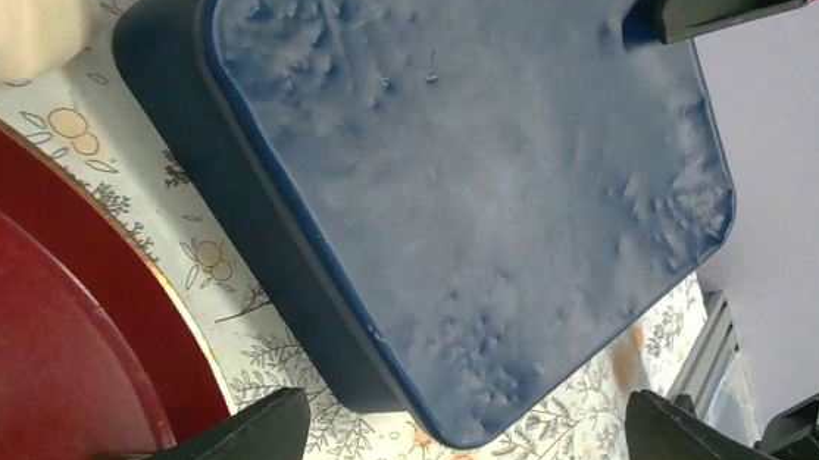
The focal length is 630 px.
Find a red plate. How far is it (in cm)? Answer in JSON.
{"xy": [30, 363], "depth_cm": 17.8}
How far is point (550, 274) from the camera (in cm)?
25.9
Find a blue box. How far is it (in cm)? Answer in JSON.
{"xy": [433, 118], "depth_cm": 22.2}
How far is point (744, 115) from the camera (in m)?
0.657
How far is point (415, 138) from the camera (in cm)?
21.9
